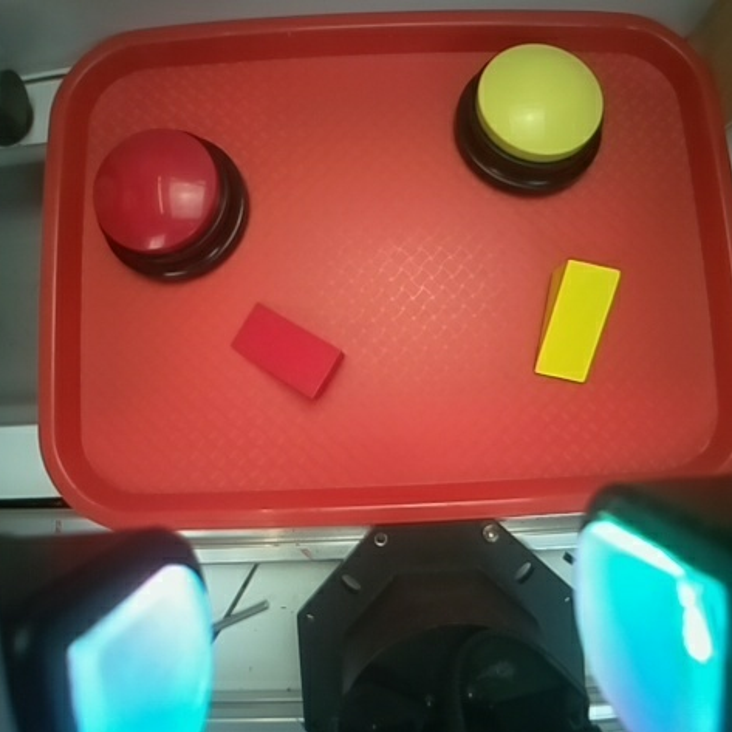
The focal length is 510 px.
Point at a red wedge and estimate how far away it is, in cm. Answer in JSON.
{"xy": [287, 350], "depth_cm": 31.2}
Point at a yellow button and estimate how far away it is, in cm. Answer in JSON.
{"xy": [534, 104], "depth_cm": 30.5}
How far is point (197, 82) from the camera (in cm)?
33.8
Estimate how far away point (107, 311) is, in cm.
32.5
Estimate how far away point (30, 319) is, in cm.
33.5
